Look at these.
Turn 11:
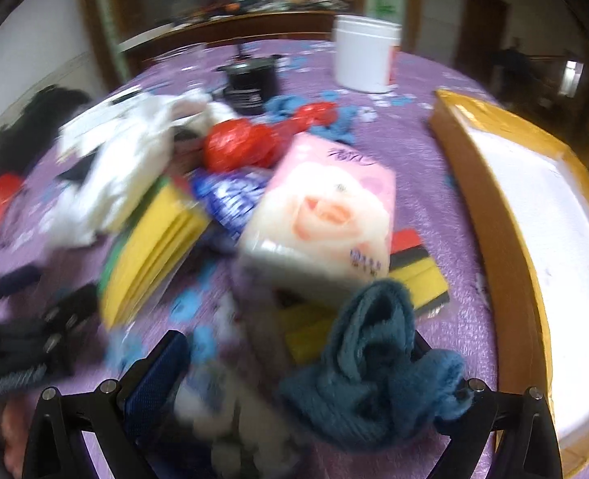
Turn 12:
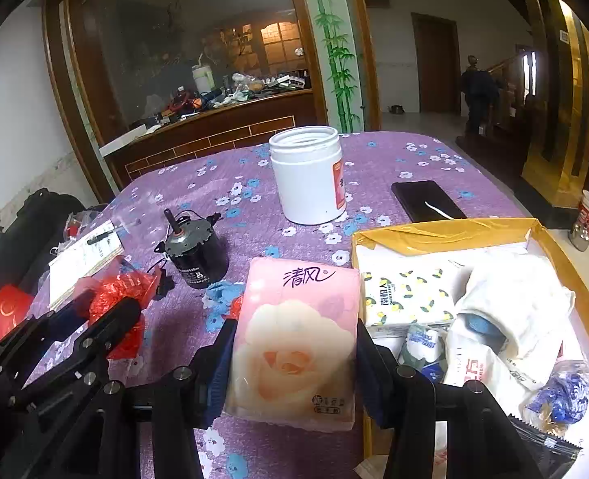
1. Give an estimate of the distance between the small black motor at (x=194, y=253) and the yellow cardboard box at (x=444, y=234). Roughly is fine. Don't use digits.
twenty-five centimetres
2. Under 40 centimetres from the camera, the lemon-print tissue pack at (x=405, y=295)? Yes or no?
yes
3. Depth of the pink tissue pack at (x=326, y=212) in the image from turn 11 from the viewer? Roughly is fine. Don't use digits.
ten centimetres
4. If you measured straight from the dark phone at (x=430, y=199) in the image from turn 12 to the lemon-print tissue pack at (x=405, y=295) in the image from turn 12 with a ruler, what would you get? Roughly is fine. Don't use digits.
twenty centimetres
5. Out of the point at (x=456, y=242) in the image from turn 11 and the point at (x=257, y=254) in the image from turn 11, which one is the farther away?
the point at (x=456, y=242) in the image from turn 11
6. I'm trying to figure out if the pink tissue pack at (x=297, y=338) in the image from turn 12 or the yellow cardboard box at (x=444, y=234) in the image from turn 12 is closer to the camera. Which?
the pink tissue pack
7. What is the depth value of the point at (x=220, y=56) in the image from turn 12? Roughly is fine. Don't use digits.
ninety-nine centimetres
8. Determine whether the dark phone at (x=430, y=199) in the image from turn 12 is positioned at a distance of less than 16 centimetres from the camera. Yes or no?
no
